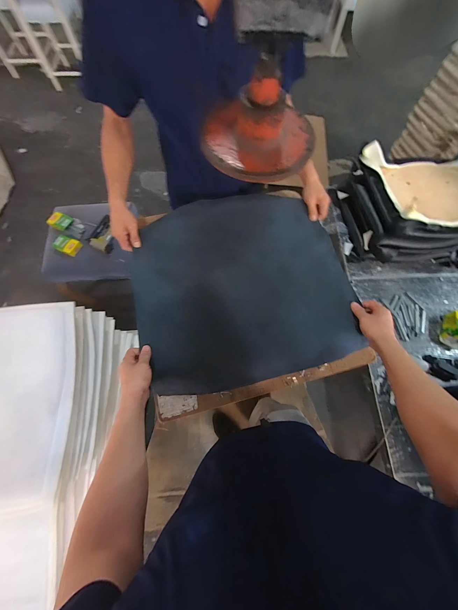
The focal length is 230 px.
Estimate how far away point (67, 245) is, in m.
1.102
